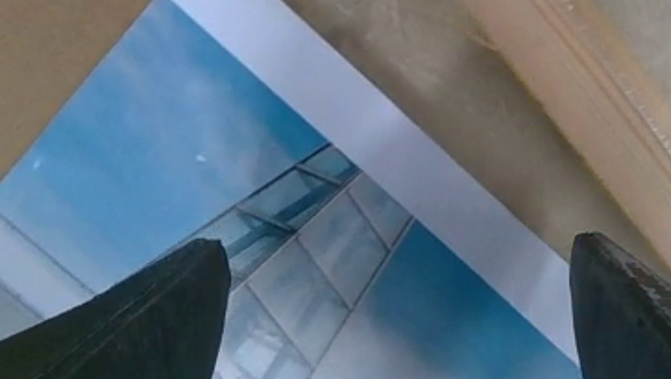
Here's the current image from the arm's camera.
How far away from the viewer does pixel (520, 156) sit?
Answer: about 16.4 cm
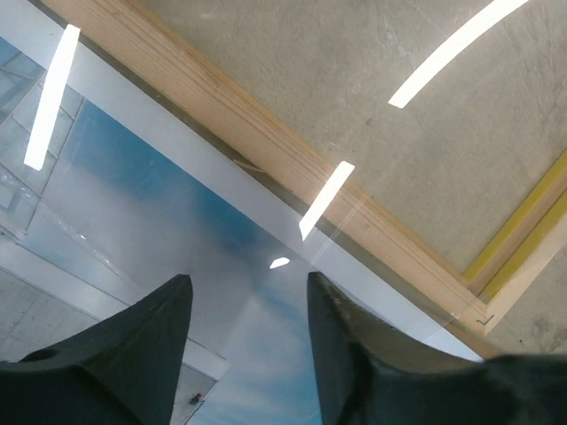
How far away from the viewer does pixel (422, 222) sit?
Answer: about 19.3 cm
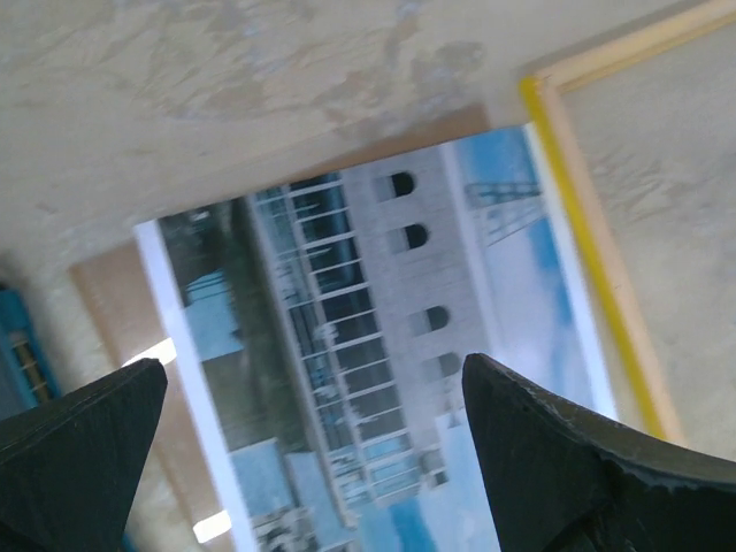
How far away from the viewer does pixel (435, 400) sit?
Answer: about 35.5 cm
